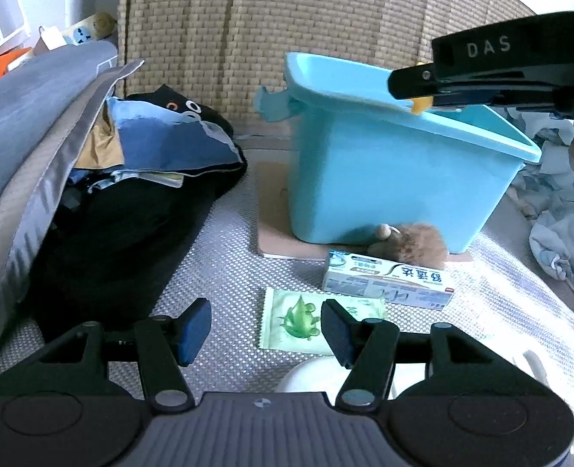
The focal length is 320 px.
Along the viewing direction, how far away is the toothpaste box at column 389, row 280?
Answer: 10.1 in
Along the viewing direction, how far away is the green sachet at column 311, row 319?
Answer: 9.5 in
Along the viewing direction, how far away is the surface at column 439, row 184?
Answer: 10.2 in
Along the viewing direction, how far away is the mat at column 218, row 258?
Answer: 11.0 in
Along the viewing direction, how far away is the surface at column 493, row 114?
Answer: 11.8 in
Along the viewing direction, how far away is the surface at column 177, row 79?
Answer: 17.8 in
